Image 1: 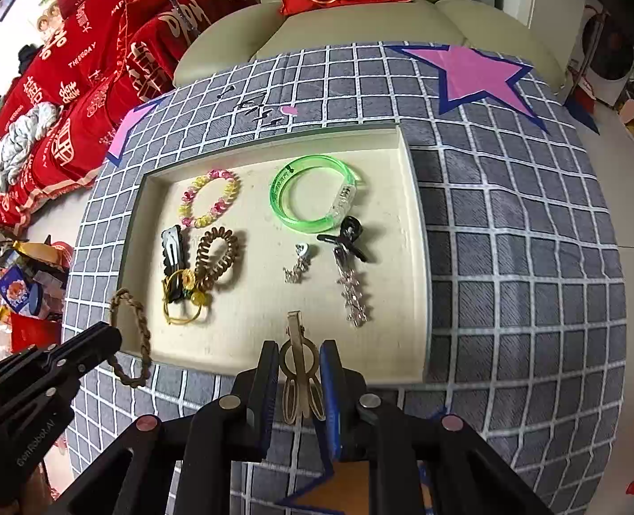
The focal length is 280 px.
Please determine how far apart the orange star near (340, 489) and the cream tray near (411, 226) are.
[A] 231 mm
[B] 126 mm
[A]
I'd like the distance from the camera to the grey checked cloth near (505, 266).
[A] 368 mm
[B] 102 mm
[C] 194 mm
[C]
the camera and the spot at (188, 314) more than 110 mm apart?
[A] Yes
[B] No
[A]
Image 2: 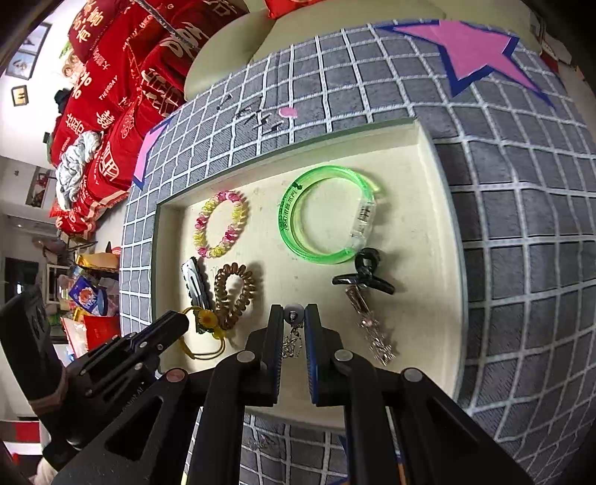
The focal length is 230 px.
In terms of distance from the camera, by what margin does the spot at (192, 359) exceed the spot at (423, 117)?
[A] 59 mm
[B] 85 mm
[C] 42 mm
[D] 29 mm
[B]
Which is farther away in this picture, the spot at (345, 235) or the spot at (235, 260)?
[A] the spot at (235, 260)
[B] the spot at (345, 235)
[A]
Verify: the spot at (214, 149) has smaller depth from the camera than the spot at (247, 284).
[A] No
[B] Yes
[A]
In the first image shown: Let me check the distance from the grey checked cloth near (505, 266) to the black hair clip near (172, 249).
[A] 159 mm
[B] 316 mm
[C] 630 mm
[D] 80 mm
[B]
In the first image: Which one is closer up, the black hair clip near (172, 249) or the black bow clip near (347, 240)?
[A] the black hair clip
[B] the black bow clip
[B]
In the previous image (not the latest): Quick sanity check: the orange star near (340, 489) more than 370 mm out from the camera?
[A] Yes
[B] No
[B]
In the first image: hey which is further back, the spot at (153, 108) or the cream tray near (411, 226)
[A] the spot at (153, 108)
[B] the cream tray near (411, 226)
[A]
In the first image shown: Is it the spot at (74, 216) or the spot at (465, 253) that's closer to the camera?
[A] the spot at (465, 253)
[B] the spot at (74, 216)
[A]
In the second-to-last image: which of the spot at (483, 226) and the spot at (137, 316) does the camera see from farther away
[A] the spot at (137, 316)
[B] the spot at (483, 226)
[B]
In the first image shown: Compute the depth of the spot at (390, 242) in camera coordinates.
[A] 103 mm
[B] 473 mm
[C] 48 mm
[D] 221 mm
[D]
